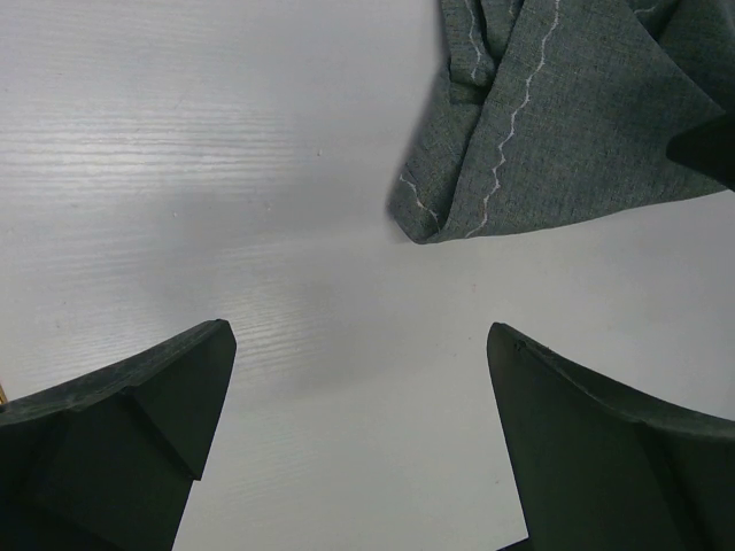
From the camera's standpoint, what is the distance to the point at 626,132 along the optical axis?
11.04 inches

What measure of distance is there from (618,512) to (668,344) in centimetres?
43.6

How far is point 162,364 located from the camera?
0.333 feet

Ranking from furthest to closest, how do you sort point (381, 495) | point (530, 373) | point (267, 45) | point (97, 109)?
point (381, 495), point (267, 45), point (97, 109), point (530, 373)

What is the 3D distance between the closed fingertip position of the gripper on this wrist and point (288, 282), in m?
0.142

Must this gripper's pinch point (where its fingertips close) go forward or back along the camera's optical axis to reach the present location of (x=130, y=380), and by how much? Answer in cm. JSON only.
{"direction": "back", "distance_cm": 5.8}

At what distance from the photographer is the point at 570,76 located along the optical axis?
287 mm

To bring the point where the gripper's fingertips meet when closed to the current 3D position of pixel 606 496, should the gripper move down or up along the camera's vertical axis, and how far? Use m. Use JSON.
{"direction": "down", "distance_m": 0.019}

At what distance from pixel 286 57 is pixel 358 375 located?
0.206 metres

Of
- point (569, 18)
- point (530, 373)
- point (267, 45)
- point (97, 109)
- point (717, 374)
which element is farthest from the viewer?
point (717, 374)

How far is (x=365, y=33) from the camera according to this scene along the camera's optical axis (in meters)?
0.269

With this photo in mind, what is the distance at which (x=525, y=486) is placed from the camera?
11.1 cm

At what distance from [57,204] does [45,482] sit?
0.212 meters

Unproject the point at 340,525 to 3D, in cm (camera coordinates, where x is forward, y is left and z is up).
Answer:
(33.1, 2.4, -18.2)

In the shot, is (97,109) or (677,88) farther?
(677,88)

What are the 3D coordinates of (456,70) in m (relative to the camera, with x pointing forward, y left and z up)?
(0.289, -0.054, 0.135)

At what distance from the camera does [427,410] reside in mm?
339

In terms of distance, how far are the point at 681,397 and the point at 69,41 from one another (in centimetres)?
57.0

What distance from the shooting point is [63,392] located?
8.5 centimetres

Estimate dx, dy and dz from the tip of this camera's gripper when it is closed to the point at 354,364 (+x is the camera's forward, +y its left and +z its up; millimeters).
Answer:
(160, 8, -42)

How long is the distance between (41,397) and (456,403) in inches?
11.95

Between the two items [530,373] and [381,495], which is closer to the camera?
[530,373]

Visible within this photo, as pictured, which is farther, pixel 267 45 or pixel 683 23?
pixel 683 23

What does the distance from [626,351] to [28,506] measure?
0.446 m

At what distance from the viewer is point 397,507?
0.347 meters

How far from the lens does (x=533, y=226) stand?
0.916ft

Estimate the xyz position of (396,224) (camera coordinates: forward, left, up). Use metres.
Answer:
(0.301, -0.016, 0.037)
